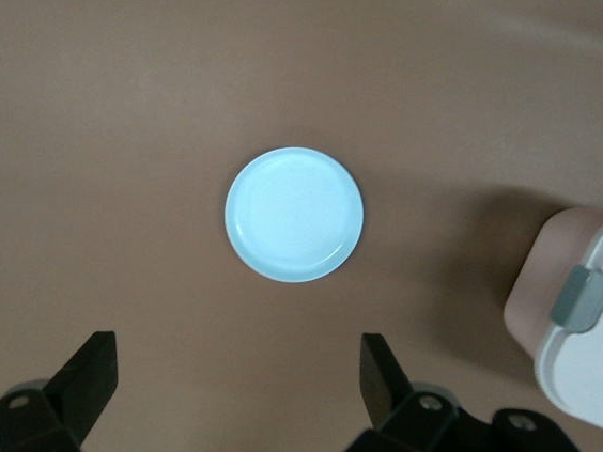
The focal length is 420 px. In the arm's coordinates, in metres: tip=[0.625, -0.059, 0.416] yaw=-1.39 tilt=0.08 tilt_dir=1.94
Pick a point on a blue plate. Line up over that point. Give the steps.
Blue plate: pixel (295, 203)
Spot straight below the gripper: (281, 213)
Offset right in the image ~ 0.020 m
Offset up in the image ~ 0.015 m
Image right, in the arm's axes = (cos(yaw), sin(yaw)) = (cos(-1.39), sin(-1.39)) = (0.180, -0.984)
Image up, in the arm's axes = (-sin(yaw), cos(yaw)) = (0.984, 0.180)
Move = offset right * image right + offset up * image up = 0.020 * (0.180, -0.984) + 0.015 * (0.984, 0.180) = (0.018, -0.017) m
Target = tip + move = (0.625, -0.059) + (0.018, -0.017) = (0.643, -0.076) m
Distance to move = sqrt(0.018**2 + (-0.017)**2) = 0.025 m
Lined up before moving (within 0.02 m)? 0.025 >= 0.02, so no
